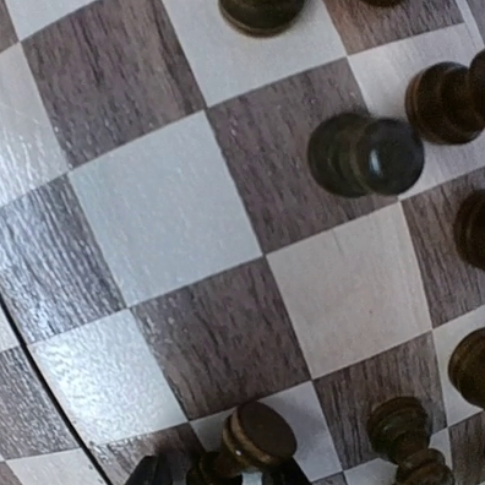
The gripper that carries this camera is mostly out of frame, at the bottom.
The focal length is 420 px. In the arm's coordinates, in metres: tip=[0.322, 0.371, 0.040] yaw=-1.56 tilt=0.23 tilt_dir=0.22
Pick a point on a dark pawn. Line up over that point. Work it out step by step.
Dark pawn: pixel (359, 156)
Where the gripper would land: (216, 474)
Gap right in the image ≈ 0.022 m
Gap up in the image ≈ 0.073 m
Image right, in the arm's axes = (cos(yaw), sin(yaw)) = (cos(-1.56), sin(-1.56)) = (0.011, -1.000)
Image up, in the arm's axes = (-sin(yaw), cos(yaw)) = (1.000, 0.011)
Move = gap right * image right + gap up * image up = 0.022 * (0.011, -1.000) + 0.073 * (1.000, 0.011) = (0.073, -0.021) m
New position = tip + move = (0.322, 0.371) + (0.073, -0.021) = (0.395, 0.350) m
Distance to move = sqrt(0.073^2 + (-0.021)^2) = 0.076 m
Lined up already (within 0.02 m)? 0.076 >= 0.02, so no
